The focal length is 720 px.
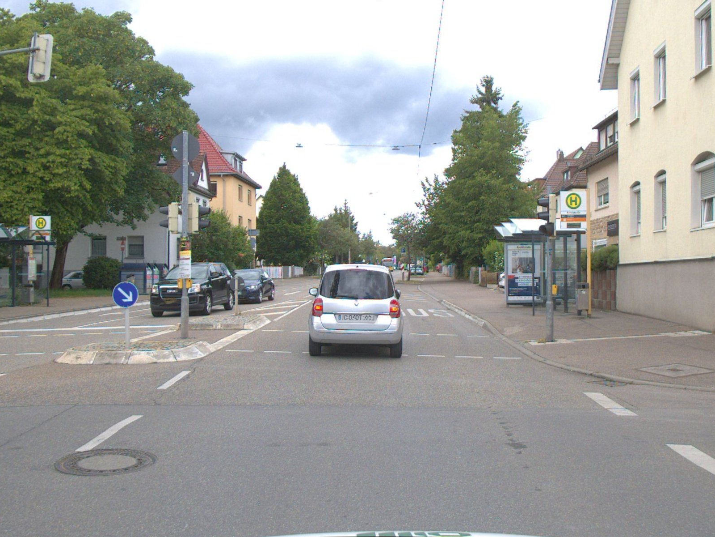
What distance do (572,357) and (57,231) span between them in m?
29.2

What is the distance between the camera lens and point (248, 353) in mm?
12922

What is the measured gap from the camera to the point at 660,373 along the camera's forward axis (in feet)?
34.9

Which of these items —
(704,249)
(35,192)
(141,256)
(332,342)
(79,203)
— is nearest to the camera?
(332,342)

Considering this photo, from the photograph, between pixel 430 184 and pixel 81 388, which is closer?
pixel 81 388

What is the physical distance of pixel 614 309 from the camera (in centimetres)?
2260

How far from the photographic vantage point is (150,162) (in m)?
41.2

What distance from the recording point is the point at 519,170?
55.3 m

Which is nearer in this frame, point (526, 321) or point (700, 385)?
point (700, 385)

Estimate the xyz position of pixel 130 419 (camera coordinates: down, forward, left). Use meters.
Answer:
(1.45, 7.32, 2.28)

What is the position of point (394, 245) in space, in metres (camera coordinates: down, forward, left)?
(-1.86, 60.45, -3.11)

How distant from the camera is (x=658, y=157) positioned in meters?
18.4

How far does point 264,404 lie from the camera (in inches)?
326

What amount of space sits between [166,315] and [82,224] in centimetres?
1848

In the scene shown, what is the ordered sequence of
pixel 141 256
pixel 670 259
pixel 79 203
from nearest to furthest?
pixel 670 259 < pixel 79 203 < pixel 141 256

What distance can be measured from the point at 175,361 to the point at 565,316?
1239cm

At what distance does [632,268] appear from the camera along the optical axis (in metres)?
20.6

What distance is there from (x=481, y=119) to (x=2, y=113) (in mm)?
39278

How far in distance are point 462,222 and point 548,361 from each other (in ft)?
150

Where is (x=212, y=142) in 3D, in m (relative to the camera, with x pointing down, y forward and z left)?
(-11.72, 70.49, 14.14)

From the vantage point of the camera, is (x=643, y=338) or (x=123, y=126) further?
(x=123, y=126)

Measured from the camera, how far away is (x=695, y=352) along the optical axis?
1228 centimetres

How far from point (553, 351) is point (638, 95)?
34.4ft
